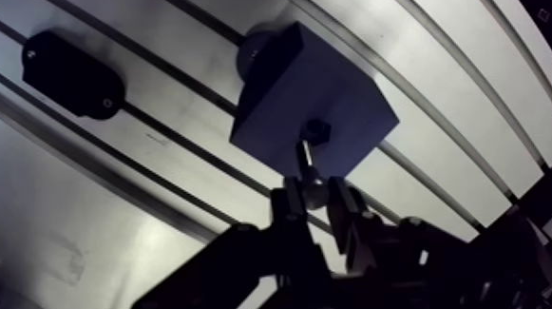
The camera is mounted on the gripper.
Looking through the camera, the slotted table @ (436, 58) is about 0.258 meters away.
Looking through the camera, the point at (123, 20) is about 0.245 meters away.
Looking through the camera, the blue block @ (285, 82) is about 0.200 meters away.
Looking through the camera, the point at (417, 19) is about 0.247 meters away.
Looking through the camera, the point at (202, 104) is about 0.284 meters away.
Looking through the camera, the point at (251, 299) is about 0.401 meters away.
